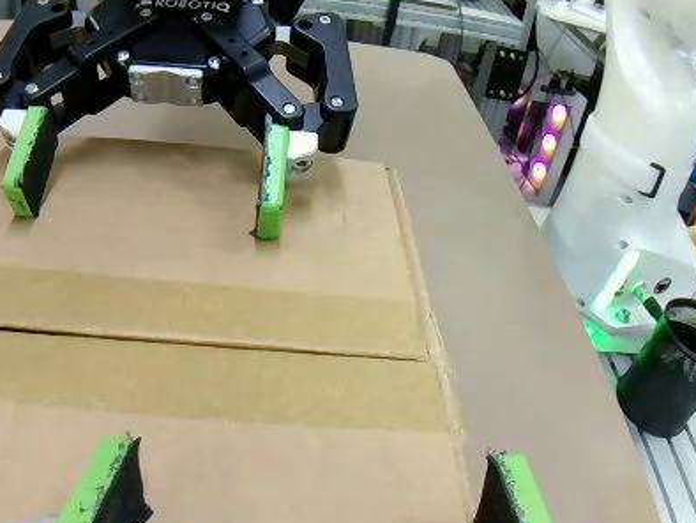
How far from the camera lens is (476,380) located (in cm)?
34.7

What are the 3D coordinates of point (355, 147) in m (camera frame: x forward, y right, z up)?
(0.530, 0.008, 0.095)

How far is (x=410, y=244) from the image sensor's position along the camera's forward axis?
24.5cm

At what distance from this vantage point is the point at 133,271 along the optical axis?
20.7cm

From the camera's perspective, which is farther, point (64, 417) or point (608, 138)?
point (608, 138)

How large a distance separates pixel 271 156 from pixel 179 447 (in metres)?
0.113

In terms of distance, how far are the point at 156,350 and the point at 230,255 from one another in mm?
51

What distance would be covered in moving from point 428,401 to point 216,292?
77 millimetres

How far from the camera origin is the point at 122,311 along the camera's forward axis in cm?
19.2

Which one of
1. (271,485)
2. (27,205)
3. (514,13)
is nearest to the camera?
(271,485)

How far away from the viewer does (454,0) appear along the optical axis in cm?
148.8

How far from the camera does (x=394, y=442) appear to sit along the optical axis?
172 mm

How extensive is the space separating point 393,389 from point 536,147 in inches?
82.75

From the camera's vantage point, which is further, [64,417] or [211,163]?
[211,163]

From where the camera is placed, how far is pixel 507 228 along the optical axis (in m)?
0.475

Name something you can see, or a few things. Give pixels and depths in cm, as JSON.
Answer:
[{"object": "black cup", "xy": [675, 363], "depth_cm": 49.2}]

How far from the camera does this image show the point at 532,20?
4.862 feet

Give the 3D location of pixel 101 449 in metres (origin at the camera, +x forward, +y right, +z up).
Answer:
(0.119, -0.049, -0.038)
